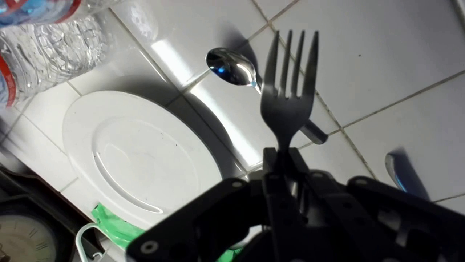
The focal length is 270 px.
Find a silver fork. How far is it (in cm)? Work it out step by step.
Pixel: (286, 111)
Opposite edges: (262, 89), (314, 92)
Span in the image = sqrt((314 - 262)^2 + (92 - 89)^2) = 52 px
Actual span ≈ 3.0 cm
Distance = focal length * actual span / span in the image = 270 * 3.0 / 52 = 15.6 cm
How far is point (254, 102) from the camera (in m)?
0.250
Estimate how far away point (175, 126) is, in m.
0.263
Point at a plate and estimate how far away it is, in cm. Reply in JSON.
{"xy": [142, 160], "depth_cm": 31.9}
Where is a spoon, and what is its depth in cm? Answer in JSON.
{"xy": [230, 64], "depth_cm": 21.7}
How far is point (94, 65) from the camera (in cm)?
26.8
